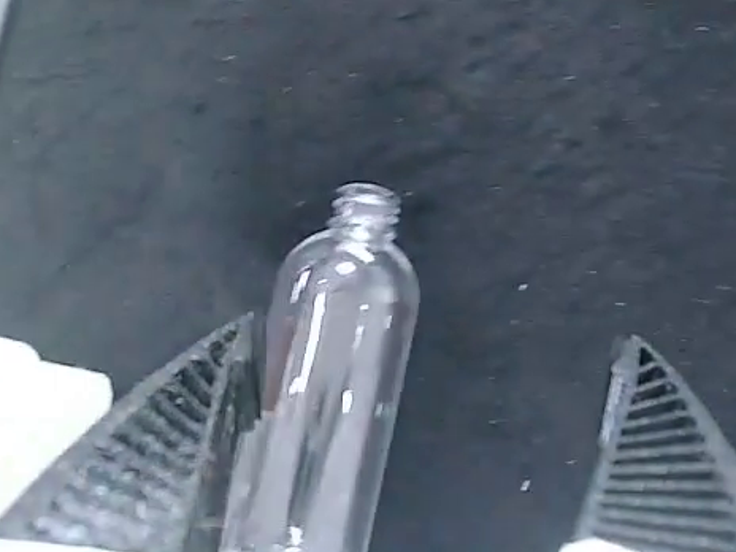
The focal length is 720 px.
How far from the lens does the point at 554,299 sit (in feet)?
0.74

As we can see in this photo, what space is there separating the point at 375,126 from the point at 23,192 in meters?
0.14

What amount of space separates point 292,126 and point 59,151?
0.299 feet

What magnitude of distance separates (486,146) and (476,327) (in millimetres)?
61

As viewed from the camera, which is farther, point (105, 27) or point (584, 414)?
point (105, 27)

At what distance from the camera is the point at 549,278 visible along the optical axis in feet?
0.75

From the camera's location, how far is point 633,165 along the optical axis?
23.2cm

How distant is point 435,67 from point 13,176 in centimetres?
16.3

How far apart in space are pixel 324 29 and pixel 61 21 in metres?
0.11

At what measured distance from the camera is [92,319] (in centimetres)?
24.9

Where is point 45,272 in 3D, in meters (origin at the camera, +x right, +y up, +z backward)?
(-0.117, 0.001, -0.256)

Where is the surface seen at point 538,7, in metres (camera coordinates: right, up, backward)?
(0.059, 0.094, -0.249)

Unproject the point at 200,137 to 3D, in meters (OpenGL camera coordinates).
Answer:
(-0.061, 0.051, -0.257)

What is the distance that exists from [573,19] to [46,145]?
0.648ft

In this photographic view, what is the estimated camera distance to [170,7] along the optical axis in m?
0.27

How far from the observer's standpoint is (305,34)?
0.26 metres

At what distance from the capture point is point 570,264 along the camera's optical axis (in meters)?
0.23

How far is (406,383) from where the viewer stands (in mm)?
228

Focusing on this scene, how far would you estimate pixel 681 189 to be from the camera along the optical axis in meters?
0.23
